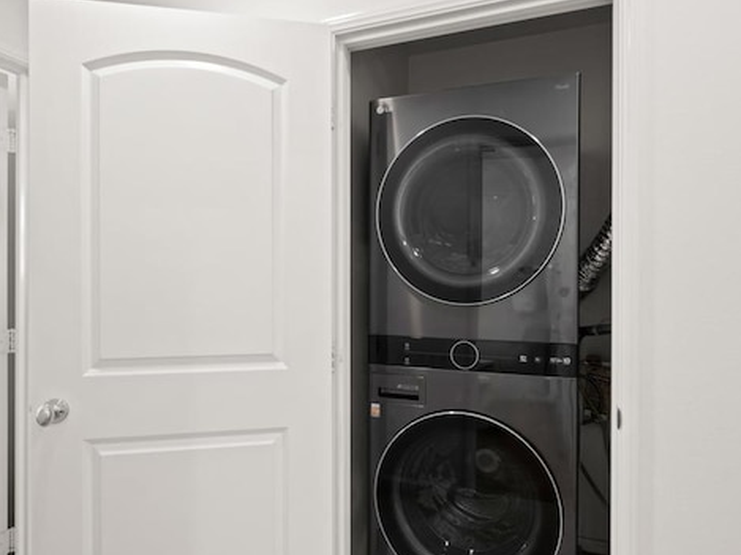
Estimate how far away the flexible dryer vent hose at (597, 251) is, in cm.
205.3
